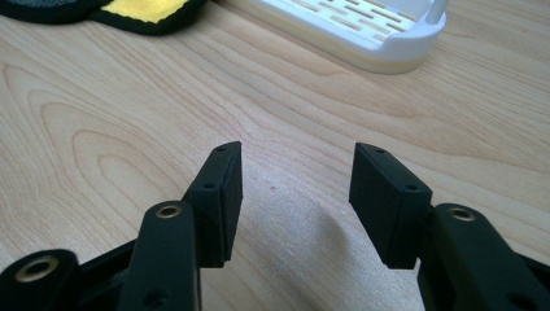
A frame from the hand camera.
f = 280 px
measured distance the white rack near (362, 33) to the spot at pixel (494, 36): 10.7 centimetres
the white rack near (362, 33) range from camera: 17.5 centimetres
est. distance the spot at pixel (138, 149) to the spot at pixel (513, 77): 22.4 centimetres
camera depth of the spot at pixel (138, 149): 13.4 centimetres
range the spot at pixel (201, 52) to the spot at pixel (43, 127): 9.4 centimetres
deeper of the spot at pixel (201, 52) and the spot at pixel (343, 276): The spot at pixel (201, 52)
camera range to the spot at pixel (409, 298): 10.2 centimetres
